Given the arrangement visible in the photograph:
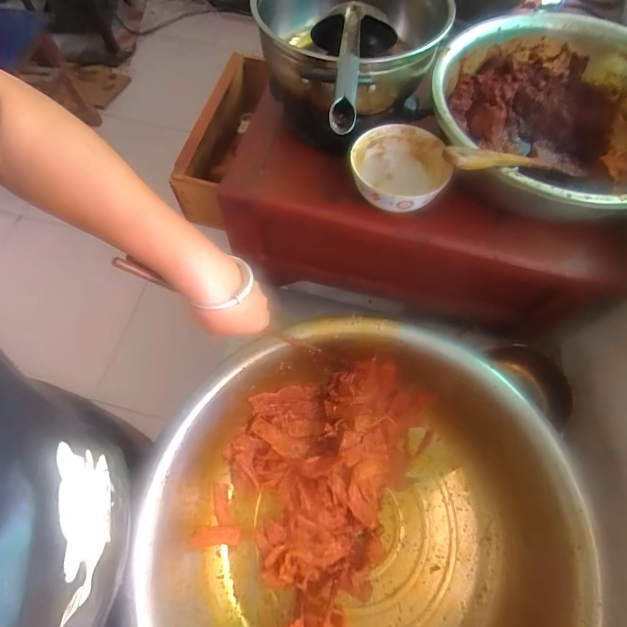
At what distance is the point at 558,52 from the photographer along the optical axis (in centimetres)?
58.7

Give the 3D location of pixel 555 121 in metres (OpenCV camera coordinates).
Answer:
(0.380, -0.301, 0.618)

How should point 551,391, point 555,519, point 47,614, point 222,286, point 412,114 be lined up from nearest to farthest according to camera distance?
point 47,614 < point 222,286 < point 555,519 < point 412,114 < point 551,391

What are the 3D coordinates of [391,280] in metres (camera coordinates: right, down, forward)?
(0.136, -0.058, 0.686)

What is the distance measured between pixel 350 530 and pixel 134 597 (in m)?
0.298

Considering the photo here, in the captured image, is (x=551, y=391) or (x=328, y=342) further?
(x=551, y=391)

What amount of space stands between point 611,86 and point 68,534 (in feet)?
2.731

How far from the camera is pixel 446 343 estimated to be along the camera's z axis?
55.8 centimetres

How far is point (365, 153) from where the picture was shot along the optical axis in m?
0.559

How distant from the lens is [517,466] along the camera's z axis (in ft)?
1.790

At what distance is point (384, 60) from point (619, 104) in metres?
0.417

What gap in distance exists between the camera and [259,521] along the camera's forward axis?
24.11 inches

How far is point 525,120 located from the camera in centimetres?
61.9

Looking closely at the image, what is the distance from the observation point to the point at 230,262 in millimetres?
396

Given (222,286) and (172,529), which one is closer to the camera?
(222,286)

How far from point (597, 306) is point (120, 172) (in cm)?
70.0

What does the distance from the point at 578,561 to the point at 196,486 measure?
19.42 inches

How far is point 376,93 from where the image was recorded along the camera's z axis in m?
0.474

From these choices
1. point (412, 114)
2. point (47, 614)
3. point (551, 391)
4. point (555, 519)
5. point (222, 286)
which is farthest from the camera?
point (551, 391)

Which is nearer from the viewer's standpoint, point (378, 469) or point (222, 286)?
point (222, 286)

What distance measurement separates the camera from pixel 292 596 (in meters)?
0.593

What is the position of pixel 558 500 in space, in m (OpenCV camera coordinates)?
(0.305, 0.234, 0.492)

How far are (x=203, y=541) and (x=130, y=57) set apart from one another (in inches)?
106.86
